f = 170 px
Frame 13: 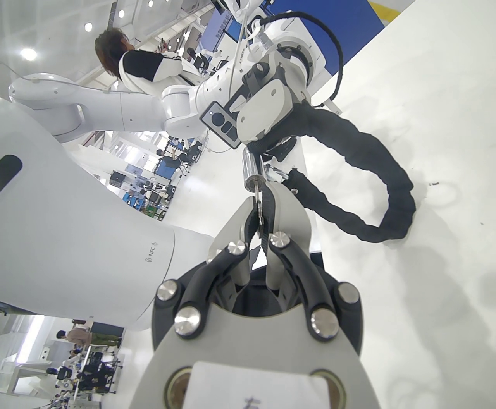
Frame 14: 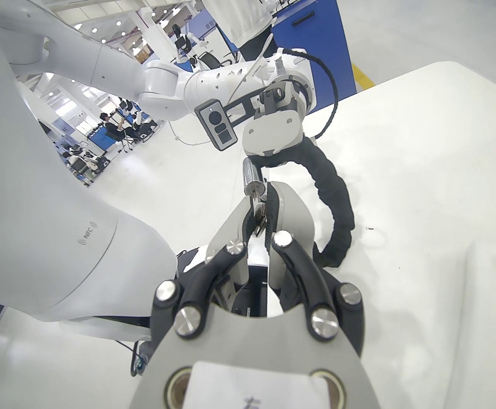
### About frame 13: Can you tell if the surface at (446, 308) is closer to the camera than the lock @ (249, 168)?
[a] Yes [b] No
b

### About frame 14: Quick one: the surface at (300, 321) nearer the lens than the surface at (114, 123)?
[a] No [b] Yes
b

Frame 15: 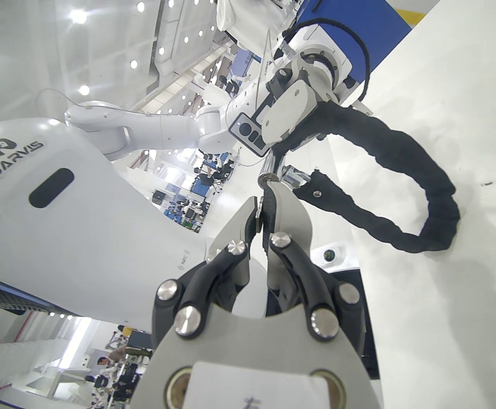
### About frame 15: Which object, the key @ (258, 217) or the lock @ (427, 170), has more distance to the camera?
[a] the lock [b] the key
a

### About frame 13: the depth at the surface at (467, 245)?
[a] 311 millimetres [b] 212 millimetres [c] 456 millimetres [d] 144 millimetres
b

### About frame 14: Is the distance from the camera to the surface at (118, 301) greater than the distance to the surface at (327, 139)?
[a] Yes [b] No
b

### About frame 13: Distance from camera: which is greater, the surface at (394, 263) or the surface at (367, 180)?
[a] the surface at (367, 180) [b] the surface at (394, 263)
a

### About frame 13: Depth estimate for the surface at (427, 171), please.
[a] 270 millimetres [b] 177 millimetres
a

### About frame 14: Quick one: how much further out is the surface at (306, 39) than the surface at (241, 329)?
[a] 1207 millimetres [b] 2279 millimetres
a

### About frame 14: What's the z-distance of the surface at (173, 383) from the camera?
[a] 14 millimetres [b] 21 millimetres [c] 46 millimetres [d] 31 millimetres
c

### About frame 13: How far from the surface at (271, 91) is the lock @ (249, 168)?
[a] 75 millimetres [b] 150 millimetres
a

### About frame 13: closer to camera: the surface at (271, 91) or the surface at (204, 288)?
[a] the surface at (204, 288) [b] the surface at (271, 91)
a

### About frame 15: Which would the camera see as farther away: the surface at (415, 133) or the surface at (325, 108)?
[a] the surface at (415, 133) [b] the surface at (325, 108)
a

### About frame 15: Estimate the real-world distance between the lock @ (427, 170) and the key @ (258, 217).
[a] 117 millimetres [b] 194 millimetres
b

